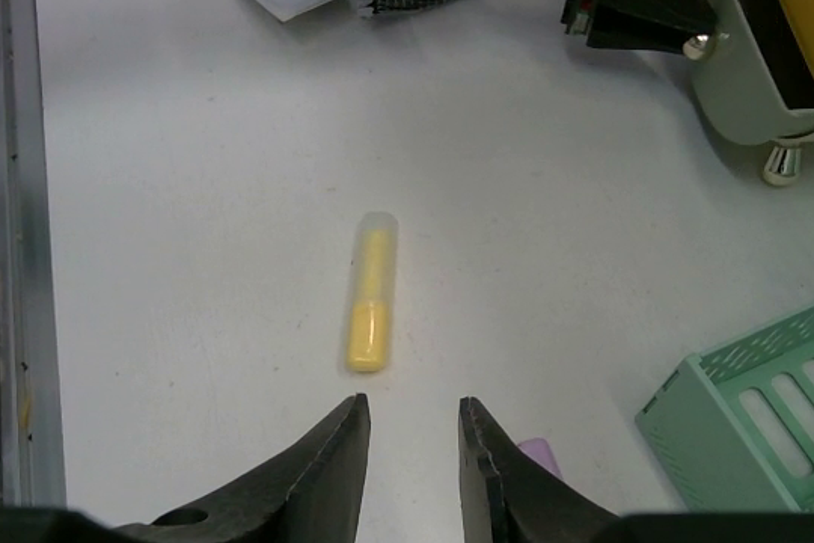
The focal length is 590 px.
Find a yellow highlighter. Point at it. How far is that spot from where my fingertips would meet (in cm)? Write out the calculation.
Where the fingertips would meet: at (412, 412), depth ≈ 14.9 cm
Yellow highlighter: at (371, 314), depth ≈ 36.7 cm
Ahead = object depth − fingertip depth = 36.7 − 14.9 = 21.8 cm
Right of the fingertips ≈ -3.5 cm
Down from the fingertips ≈ -3.7 cm
Total distance = √(ahead² + right² + down²) = √(21.8² + (-3.5)² + (-3.7)²) = 22.4 cm
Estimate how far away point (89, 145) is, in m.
0.459
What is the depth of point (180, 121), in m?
0.468
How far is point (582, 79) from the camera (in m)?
0.476
